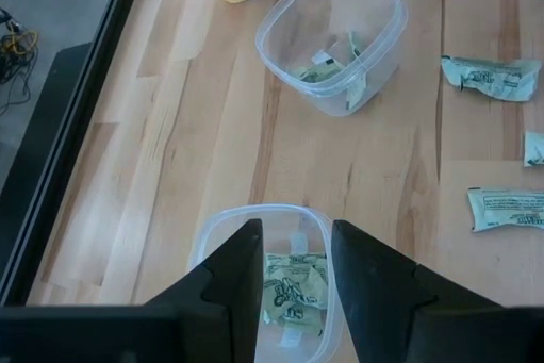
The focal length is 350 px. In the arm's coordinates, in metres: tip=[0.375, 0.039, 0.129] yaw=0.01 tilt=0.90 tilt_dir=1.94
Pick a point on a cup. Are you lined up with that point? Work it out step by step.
Cup: pixel (294, 283)
Where the gripper would land, going straight down: (364, 290)
Error right in the picture ≈ -0.038 m
Error up in the picture ≈ 0.003 m
Picture right, in the arm's axes = (cos(yaw), sin(yaw)) = (cos(0.01), sin(0.01)) = (1.000, 0.010)
Picture up, in the arm's axes = (-sin(yaw), cos(yaw)) = (-0.010, 1.000)
Move = error right × picture right + error up × picture up = -0.038 × (1.000, 0.010) + 0.003 × (-0.010, 1.000) = (-0.038, 0.003) m
New position = tip + move = (0.375, 0.039) + (-0.038, 0.003) = (0.337, 0.042) m
Distance to move = √((-0.038)² + 0.003²) = 0.038 m
Lined up (within 0.02 m)? 0.038 ≥ 0.02, so no
